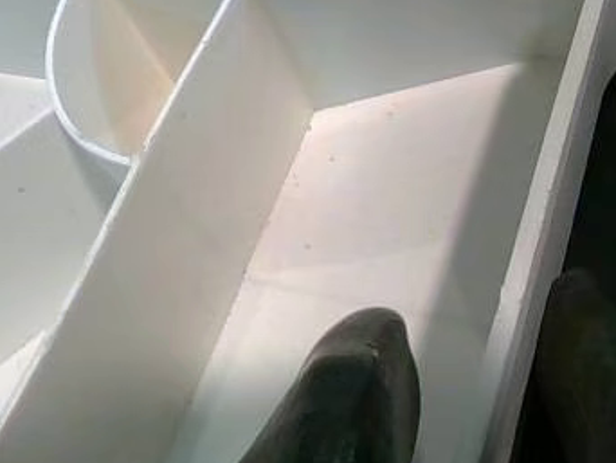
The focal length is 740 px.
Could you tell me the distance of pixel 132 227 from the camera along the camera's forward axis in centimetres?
12.1

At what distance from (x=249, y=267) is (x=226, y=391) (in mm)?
26

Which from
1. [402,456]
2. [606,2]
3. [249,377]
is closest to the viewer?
[402,456]

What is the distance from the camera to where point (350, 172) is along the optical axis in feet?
0.493

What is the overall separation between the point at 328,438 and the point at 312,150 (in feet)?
0.320

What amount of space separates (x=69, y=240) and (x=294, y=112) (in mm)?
53

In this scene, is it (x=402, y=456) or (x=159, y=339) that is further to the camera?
(x=159, y=339)

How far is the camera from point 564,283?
0.094 m

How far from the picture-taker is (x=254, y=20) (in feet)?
0.474

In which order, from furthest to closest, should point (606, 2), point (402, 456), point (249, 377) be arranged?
point (249, 377) > point (606, 2) > point (402, 456)

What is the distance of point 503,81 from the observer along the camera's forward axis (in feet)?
0.481

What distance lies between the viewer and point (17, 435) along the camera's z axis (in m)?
0.103

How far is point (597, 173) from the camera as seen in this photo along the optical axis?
0.395ft

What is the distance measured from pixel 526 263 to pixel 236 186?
7.5 cm

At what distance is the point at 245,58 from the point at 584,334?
0.287ft

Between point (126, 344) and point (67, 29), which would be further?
point (67, 29)

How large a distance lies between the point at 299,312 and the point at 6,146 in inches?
2.40

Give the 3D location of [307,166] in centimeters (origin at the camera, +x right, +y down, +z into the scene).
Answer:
(0.0, -1.4, 15.6)

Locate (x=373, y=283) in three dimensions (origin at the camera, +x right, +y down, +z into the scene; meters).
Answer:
(0.012, 0.010, 0.135)

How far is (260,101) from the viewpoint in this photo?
0.483 ft

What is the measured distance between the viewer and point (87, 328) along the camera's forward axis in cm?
11.3

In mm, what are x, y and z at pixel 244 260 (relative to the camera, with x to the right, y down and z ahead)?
(-12, 6, 147)

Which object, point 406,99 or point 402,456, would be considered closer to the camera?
point 402,456
